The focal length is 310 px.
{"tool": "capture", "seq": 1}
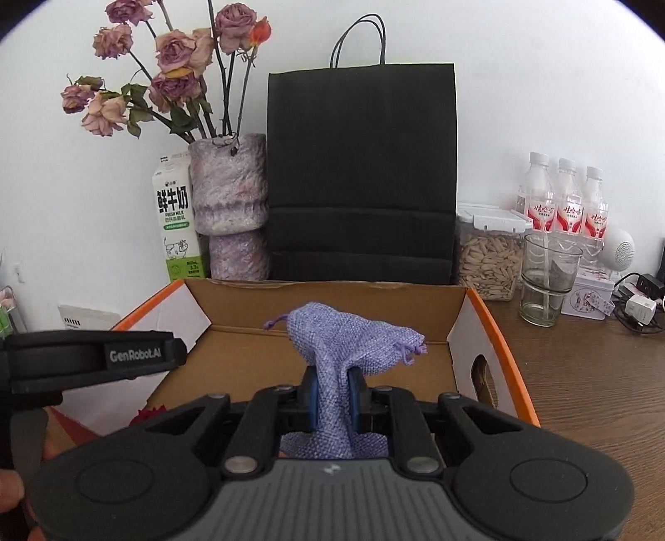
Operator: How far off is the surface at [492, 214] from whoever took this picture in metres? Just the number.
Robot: 0.367
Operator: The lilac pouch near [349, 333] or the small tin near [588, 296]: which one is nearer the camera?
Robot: lilac pouch
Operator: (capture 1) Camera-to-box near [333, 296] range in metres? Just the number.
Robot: 0.311
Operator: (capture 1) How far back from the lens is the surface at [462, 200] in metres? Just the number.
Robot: 0.446
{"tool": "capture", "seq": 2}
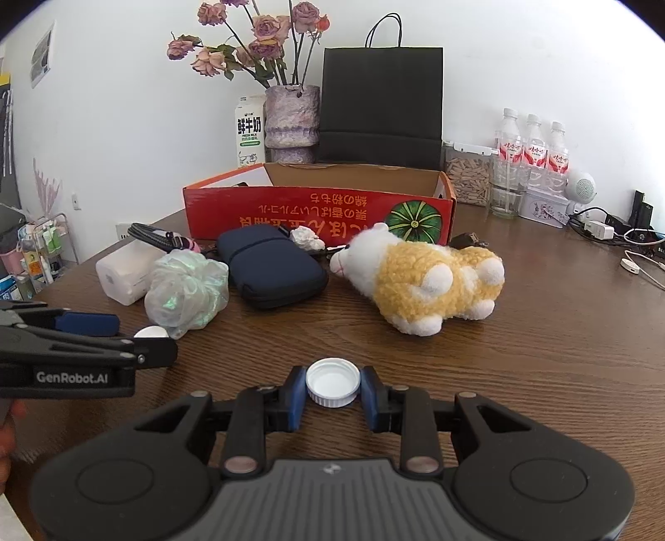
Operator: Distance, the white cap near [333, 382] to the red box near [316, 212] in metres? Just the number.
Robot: 0.209
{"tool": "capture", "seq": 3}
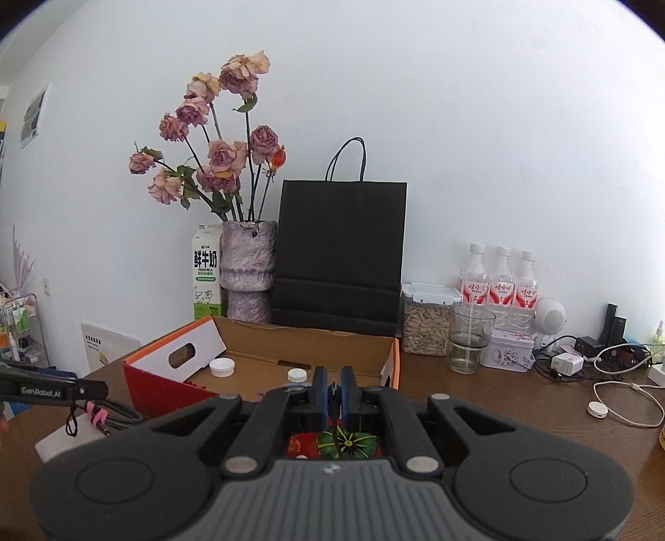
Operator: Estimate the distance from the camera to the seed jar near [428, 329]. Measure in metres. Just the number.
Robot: 0.559
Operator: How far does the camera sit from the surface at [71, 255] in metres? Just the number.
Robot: 0.921
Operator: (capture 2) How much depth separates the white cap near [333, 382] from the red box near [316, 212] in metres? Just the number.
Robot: 0.163
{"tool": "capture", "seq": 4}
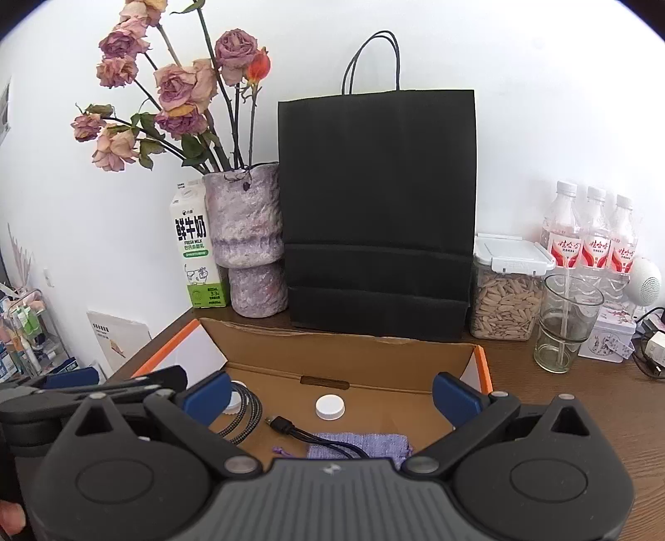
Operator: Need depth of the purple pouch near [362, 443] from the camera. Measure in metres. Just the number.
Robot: 0.251
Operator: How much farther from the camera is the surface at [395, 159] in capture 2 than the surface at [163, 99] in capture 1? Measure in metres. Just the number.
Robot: 0.208
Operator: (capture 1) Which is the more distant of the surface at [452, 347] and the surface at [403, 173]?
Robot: surface at [403, 173]
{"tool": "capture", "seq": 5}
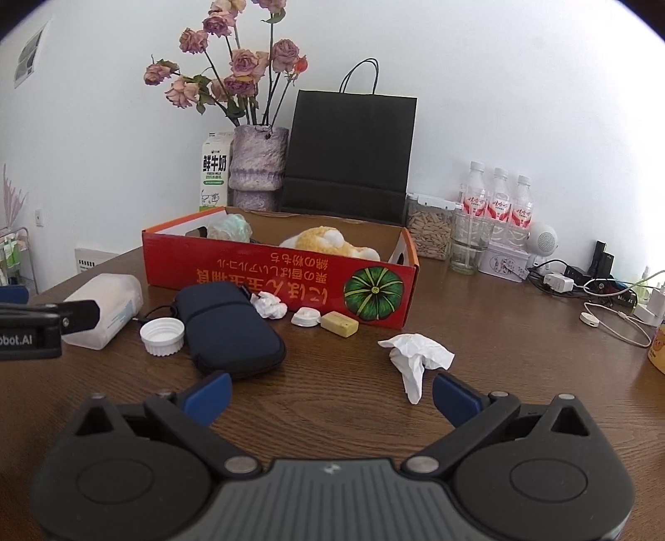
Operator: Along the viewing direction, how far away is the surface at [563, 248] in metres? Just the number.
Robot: 0.618
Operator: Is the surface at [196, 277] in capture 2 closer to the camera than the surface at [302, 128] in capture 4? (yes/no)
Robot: yes
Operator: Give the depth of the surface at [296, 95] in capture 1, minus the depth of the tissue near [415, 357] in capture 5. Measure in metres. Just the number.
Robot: 0.109
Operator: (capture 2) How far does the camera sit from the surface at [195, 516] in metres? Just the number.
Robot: 0.039
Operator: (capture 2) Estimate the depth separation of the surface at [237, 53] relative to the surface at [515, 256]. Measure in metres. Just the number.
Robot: 0.183
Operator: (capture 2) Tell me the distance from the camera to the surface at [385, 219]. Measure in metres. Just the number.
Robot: 0.293
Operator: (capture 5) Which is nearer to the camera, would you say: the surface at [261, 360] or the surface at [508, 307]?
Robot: surface at [261, 360]
